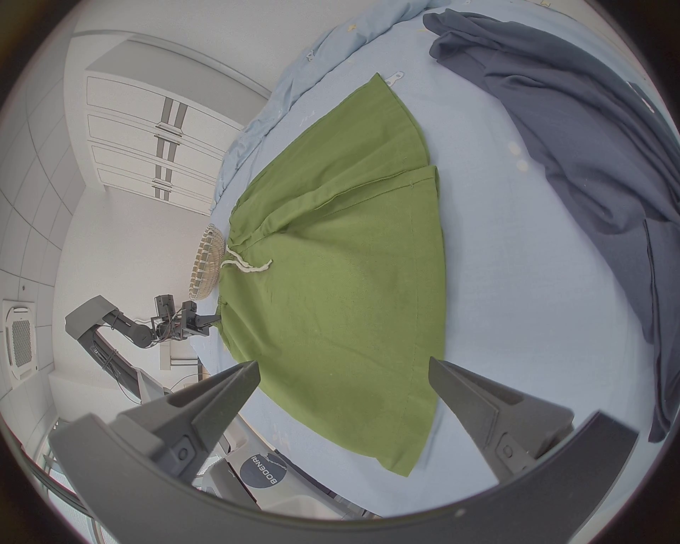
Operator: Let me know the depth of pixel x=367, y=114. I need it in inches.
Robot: roughly 8.2 in
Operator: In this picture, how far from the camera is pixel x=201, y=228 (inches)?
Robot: roughly 88.9 in
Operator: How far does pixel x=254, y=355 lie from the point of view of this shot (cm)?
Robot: roughly 25.5 cm
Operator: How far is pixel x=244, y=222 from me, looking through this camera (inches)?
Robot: roughly 14.1 in
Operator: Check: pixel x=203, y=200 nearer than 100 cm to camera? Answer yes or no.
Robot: no
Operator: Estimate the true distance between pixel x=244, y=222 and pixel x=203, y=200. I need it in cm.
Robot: roughly 217.8 cm
